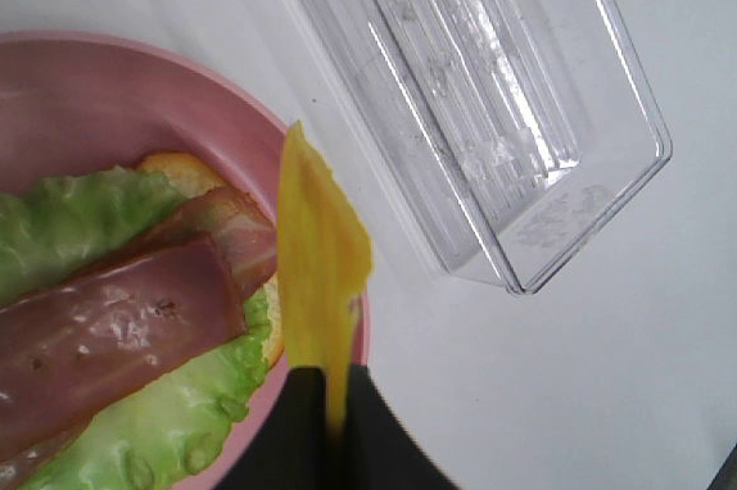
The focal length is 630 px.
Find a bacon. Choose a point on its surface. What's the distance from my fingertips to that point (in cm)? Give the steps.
Where the fingertips would meet: pixel (323, 411), depth ~ 12.1 cm
Bacon: pixel (22, 375), depth ~ 19.3 cm
Forward = object depth - fingertip depth = 19.3 - 12.1 = 7.2 cm
Right of the fingertips ~ -9.1 cm
Down from the fingertips ~ 0.8 cm
Distance = sqrt(forward**2 + right**2 + down**2) = sqrt(7.2**2 + (-9.1)**2 + 0.8**2) = 11.6 cm
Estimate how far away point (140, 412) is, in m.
0.215
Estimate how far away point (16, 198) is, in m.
0.200
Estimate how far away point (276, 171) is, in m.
0.252
